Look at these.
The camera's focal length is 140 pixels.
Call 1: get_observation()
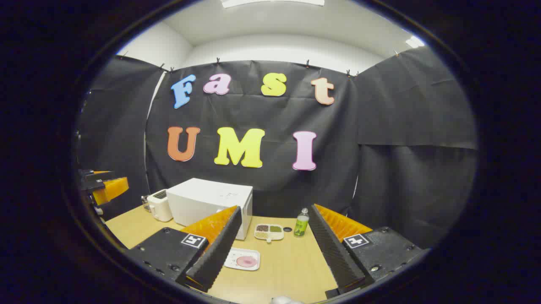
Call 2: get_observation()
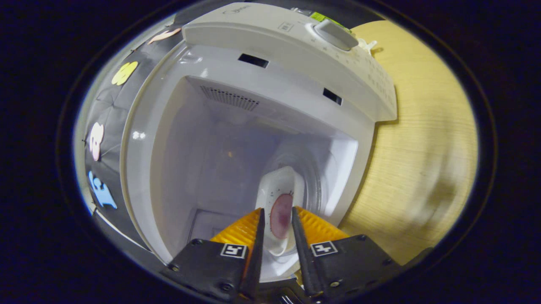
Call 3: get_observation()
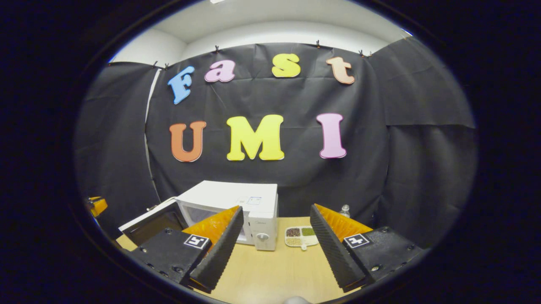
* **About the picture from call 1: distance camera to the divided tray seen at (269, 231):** 0.644 m
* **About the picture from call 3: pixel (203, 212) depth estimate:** 0.548 m
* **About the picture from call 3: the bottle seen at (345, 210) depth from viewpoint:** 0.462 m
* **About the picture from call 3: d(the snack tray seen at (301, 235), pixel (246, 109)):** 0.853 m
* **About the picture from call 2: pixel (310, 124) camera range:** 0.135 m
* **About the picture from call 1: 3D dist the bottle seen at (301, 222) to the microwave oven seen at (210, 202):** 0.449 m
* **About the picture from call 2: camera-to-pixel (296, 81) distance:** 0.095 m
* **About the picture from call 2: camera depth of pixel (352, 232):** 0.134 m
